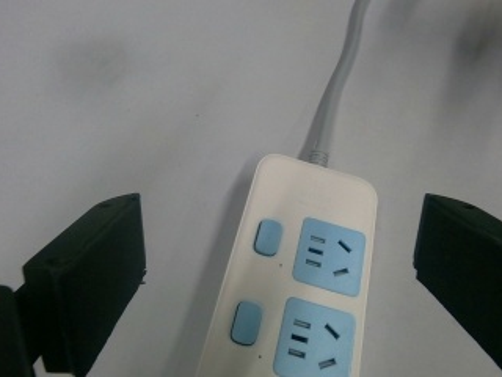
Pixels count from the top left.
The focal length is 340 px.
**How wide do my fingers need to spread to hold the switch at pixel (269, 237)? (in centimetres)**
1.3 cm

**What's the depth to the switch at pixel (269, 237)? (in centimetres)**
17.3 cm

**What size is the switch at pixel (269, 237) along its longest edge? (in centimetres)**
1.9 cm

